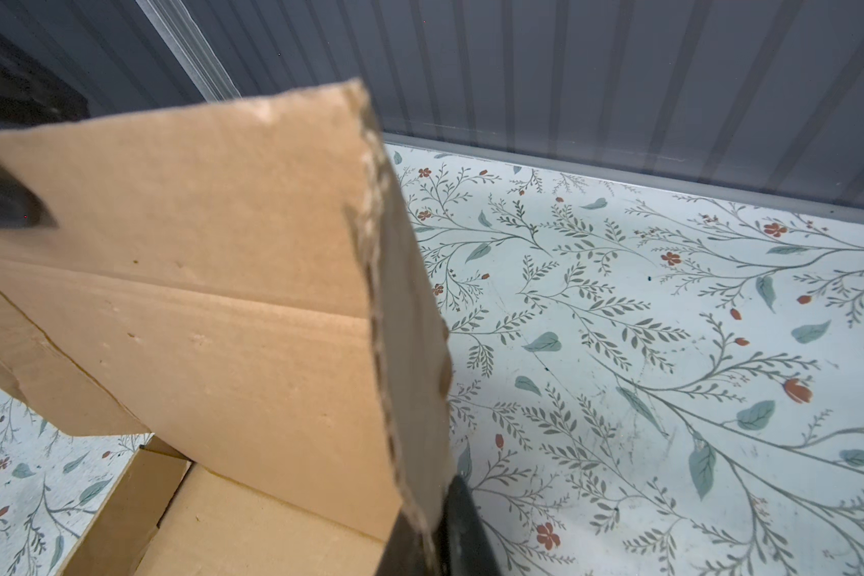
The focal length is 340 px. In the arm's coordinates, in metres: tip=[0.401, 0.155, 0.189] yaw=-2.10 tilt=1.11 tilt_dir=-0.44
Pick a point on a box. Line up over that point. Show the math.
Box: at (213, 296)
Going straight down, the gripper lands at: (434, 494)
Gap right in the image ≈ -0.059 m
Gap up in the image ≈ 0.045 m
Image right, in the arm's axes = (cos(yaw), sin(yaw)) = (cos(-2.10), sin(-2.10)) = (-0.505, -0.863)
Image up, in the arm's axes = (-sin(yaw), cos(yaw)) = (0.863, -0.505)
Move = gap right × image right + gap up × image up = -0.059 × (-0.505, -0.863) + 0.045 × (0.863, -0.505) = (0.069, 0.028) m
Target = tip + move = (0.401, 0.155) + (0.069, 0.028) = (0.470, 0.183) m
Length of the move = √(0.069² + 0.028²) = 0.074 m
Lined up to begin with (within 0.02 m)? 0.074 ≥ 0.02, so no
